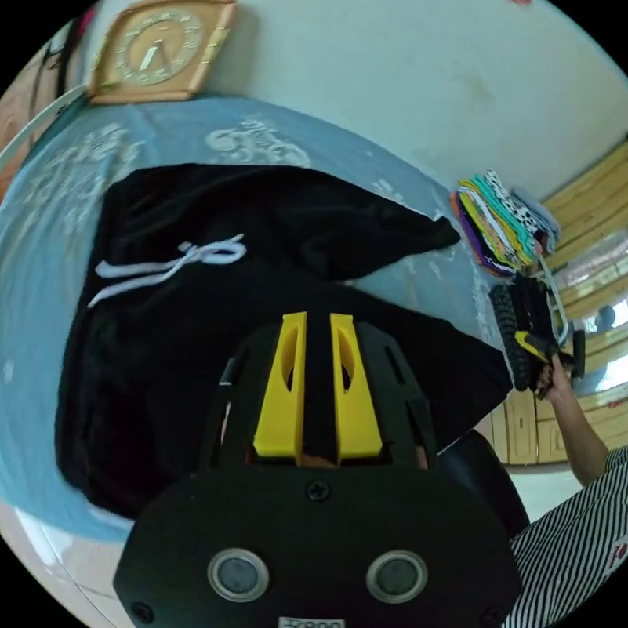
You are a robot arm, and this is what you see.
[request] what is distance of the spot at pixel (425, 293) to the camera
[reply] 42.2 centimetres
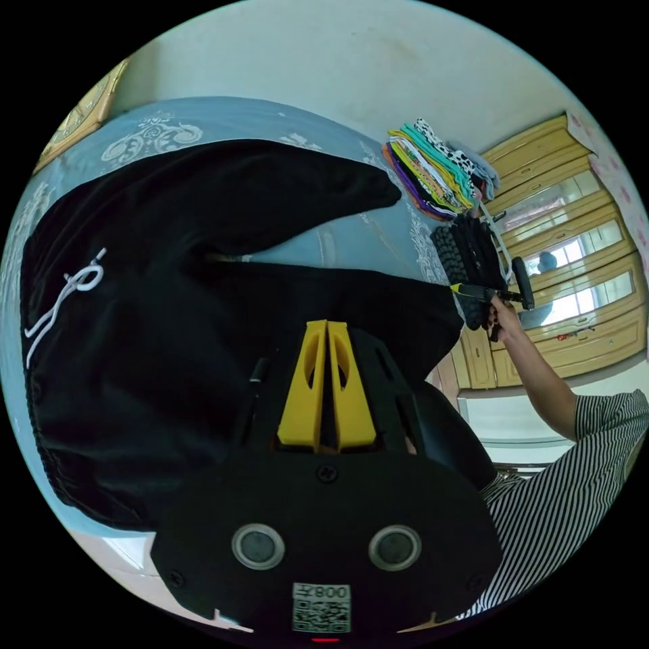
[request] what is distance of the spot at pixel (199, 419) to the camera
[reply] 13.9 centimetres
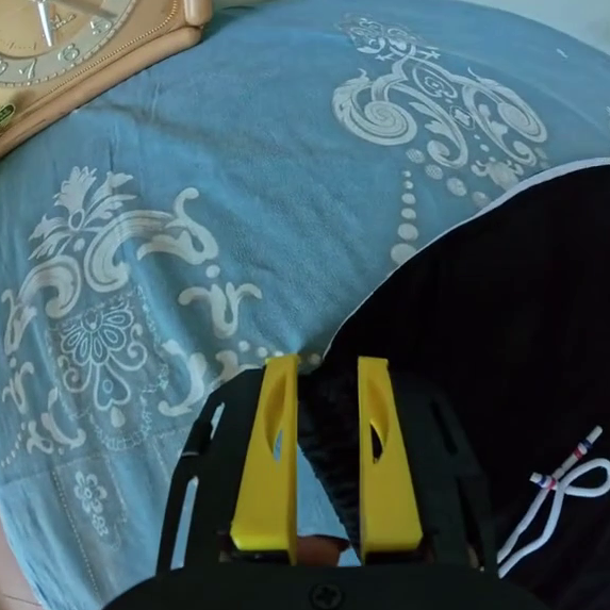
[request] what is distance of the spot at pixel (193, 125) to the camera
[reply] 24.0 centimetres
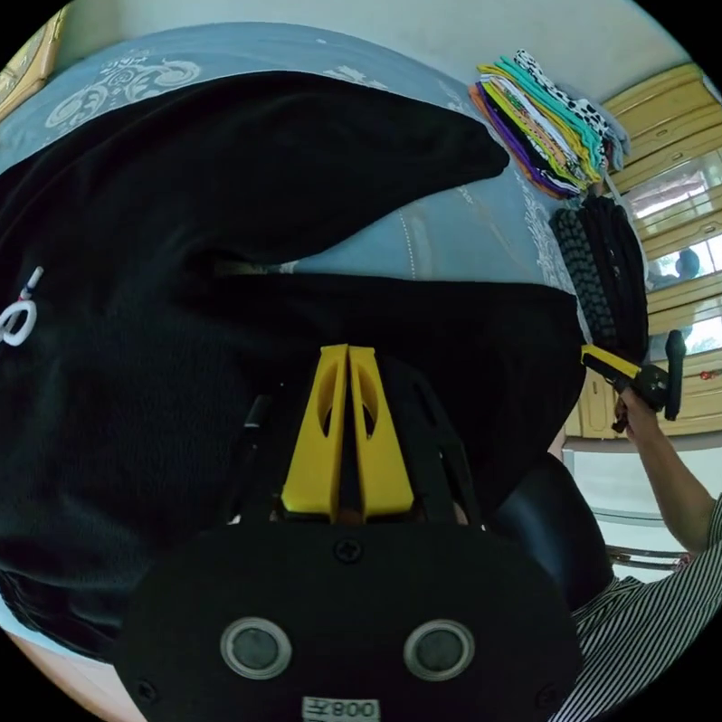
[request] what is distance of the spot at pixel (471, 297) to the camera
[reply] 23.7 centimetres
